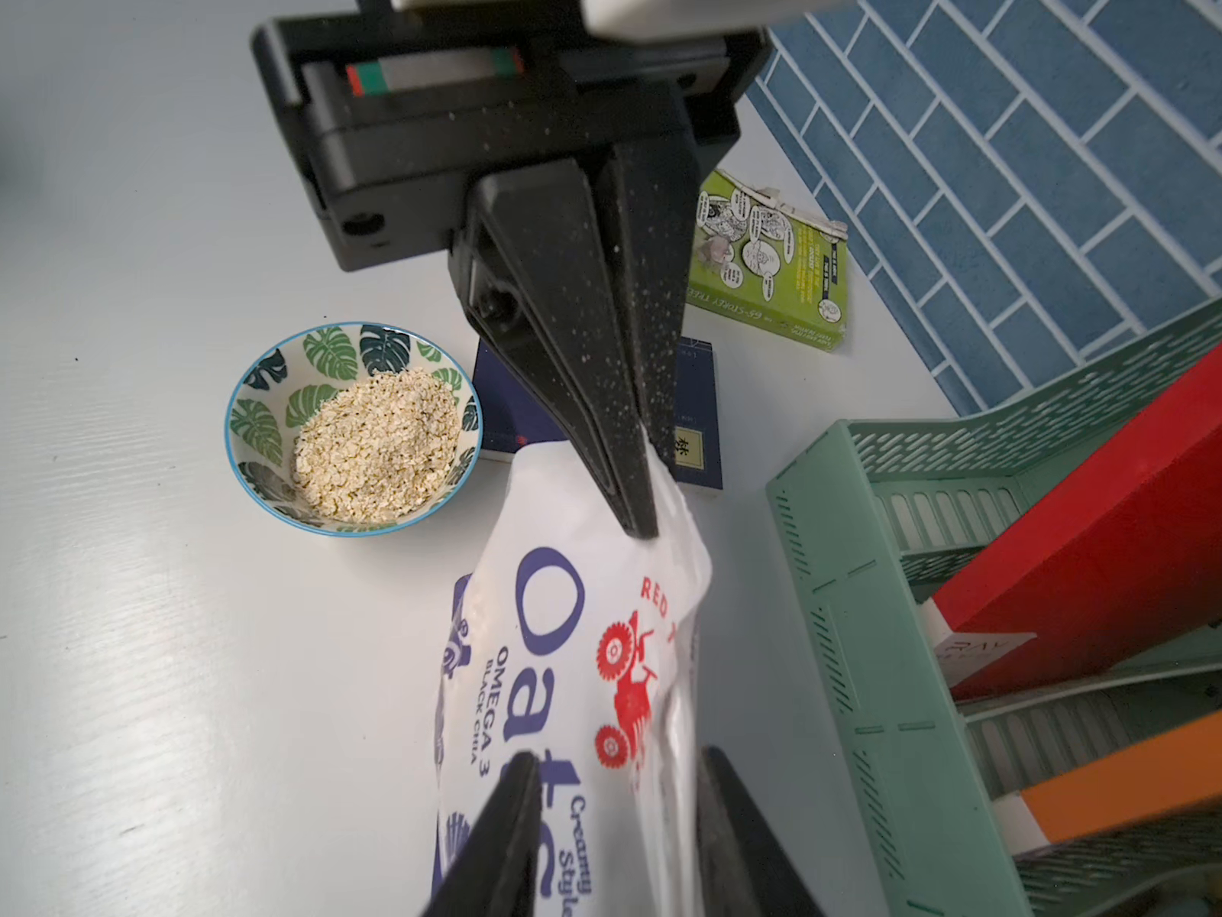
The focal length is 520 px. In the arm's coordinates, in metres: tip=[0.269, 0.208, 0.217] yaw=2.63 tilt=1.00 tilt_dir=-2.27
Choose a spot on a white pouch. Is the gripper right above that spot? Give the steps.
White pouch: pixel (528, 660)
Spot straight below the gripper: (599, 770)
Offset right in the image ~ -0.011 m
Offset up in the image ~ 0.024 m
Image right, in the arm's axes = (cos(yaw), sin(yaw)) = (cos(2.63), sin(2.63)) = (-0.872, 0.490)
Image up, in the arm's axes = (-sin(yaw), cos(yaw)) = (-0.490, -0.872)
Move = offset right * image right + offset up * image up = -0.011 * (-0.872, 0.490) + 0.024 * (-0.490, -0.872) = (-0.002, -0.026) m
Target = tip + move = (0.269, 0.208) + (-0.002, -0.026) = (0.267, 0.182) m
Distance to move = sqrt((-0.002)**2 + (-0.026)**2) = 0.026 m
Lined up (within 0.02 m)? 0.026 >= 0.02, so no
